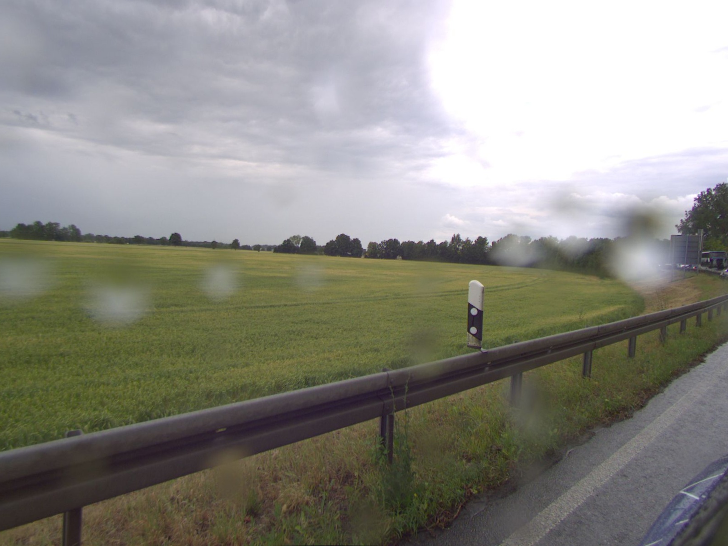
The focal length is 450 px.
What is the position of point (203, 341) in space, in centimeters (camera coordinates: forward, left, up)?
(1283, 467, -191)

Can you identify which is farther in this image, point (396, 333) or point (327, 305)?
point (327, 305)

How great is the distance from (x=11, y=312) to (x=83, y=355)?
27.9 ft

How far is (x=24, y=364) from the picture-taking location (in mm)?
9524

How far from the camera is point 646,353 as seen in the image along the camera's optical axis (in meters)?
7.48

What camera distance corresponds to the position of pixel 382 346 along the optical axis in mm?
13284

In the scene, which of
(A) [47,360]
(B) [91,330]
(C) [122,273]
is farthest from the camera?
(C) [122,273]

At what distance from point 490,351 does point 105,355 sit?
1047cm

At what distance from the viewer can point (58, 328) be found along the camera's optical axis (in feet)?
44.8

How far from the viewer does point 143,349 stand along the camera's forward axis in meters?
11.6

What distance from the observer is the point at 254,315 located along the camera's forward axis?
1926 centimetres

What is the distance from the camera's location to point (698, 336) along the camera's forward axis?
9.65 meters

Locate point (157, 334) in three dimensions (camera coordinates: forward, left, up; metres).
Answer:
(13.77, 6.49, -1.85)

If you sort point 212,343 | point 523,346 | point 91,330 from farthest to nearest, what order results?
point 523,346 → point 91,330 → point 212,343

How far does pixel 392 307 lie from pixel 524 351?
1068cm

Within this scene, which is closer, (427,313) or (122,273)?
(427,313)

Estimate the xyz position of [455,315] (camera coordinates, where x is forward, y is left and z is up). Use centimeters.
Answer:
(2340, -462, -210)

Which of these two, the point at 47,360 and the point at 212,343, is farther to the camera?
the point at 212,343

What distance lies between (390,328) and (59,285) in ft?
74.4

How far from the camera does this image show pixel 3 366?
924cm

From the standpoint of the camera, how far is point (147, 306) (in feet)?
64.9

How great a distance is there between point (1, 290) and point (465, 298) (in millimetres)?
29788

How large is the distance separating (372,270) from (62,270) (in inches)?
1819
